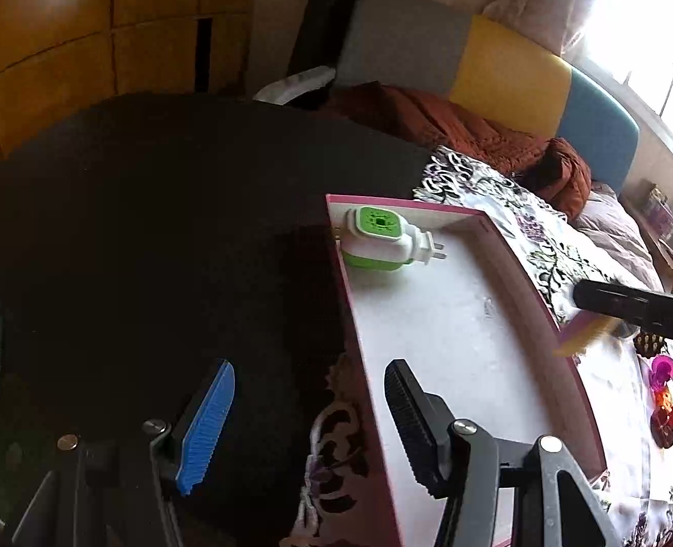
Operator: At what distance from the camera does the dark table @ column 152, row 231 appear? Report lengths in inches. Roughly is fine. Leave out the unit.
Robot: 10
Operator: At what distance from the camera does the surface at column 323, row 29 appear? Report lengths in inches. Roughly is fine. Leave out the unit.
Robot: 34
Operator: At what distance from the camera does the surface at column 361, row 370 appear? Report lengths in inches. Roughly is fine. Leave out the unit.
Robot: 7
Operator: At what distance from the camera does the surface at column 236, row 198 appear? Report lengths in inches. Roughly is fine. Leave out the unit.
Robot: 12
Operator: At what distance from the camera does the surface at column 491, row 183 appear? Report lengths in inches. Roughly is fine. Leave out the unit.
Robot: 18
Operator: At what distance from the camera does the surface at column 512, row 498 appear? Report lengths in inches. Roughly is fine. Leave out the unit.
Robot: 6
